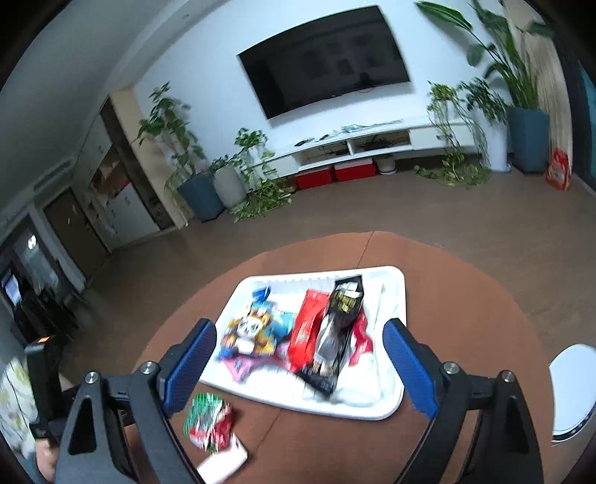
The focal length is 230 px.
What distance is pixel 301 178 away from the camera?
1878mm

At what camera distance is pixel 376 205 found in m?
1.333

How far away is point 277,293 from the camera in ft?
1.149

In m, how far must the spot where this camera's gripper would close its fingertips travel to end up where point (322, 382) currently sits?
0.093

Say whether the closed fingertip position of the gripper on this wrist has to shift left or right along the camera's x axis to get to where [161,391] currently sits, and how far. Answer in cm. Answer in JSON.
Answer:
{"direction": "left", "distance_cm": 4.8}

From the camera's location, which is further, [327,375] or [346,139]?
[346,139]

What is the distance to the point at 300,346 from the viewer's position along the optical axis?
22.7 centimetres

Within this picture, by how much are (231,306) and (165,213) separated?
2784mm

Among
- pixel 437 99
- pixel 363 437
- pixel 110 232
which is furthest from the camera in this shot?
pixel 110 232

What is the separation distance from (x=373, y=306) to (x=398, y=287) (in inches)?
1.48

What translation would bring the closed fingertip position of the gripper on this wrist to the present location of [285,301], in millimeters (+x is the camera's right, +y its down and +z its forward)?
(-21, 26, 201)

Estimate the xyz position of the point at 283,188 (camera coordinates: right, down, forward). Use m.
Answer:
(-0.138, -0.609, 1.911)

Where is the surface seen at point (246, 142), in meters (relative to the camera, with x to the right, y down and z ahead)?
(-0.446, -0.973, 1.702)

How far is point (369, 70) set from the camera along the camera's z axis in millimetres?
1209

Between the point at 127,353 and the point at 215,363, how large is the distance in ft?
4.904

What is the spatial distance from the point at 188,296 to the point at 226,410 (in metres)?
1.336

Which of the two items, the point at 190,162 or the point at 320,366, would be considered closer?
the point at 320,366

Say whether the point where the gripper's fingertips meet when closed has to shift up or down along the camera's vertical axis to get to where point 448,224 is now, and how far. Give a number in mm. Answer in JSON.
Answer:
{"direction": "up", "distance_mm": 209}

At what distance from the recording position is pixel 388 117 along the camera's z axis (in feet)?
4.718

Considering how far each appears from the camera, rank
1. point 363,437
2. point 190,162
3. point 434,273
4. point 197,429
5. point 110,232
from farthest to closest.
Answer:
point 110,232 → point 190,162 → point 434,273 → point 197,429 → point 363,437

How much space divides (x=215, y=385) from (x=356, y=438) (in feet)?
0.586

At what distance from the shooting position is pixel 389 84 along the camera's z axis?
124.8cm

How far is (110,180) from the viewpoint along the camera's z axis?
2.430 metres

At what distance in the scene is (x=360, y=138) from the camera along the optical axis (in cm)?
154.0

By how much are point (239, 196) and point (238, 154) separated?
1.338 feet

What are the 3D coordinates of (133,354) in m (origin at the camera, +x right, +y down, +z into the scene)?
(-1.113, 0.641, 1.130)

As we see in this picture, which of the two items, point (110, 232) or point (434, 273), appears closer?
point (434, 273)
